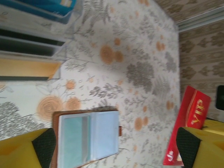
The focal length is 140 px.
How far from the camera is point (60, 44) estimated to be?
0.176 m

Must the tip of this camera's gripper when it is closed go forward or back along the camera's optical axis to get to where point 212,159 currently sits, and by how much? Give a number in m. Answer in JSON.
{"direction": "back", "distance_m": 0.033}

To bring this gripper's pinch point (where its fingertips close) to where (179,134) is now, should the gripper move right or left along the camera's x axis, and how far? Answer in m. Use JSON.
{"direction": "right", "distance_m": 0.042}

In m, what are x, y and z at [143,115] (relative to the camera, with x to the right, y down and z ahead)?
(0.094, 0.095, 0.422)

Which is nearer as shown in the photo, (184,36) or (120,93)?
(120,93)

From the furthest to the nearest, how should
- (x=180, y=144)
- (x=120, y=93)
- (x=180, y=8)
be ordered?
1. (x=180, y=8)
2. (x=120, y=93)
3. (x=180, y=144)

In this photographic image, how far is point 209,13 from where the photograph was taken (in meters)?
0.631

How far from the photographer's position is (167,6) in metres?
0.583

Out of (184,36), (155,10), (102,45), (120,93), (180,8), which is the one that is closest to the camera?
(102,45)

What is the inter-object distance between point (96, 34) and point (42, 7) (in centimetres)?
16.3

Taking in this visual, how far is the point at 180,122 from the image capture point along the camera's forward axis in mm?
139

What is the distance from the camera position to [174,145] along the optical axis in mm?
137

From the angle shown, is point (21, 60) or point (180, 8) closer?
point (21, 60)

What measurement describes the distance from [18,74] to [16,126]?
7.6cm

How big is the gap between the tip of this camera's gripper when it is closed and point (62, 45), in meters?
0.139

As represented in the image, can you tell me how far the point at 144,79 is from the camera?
438mm

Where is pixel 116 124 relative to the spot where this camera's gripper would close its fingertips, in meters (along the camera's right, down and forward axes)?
(0.006, 0.058, 0.222)

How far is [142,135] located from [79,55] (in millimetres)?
300

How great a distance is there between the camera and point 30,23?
0.673 ft

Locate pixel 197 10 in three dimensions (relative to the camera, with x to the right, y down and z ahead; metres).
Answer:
(0.385, -0.340, 0.621)

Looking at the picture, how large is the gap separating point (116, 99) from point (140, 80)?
4.68 inches

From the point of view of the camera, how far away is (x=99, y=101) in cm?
30.1

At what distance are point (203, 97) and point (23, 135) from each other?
0.170 m

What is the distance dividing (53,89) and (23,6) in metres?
0.128

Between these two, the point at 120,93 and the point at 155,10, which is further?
the point at 155,10

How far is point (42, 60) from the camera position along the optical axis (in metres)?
0.171

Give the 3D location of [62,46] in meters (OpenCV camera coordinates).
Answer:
(-0.067, -0.051, 0.181)
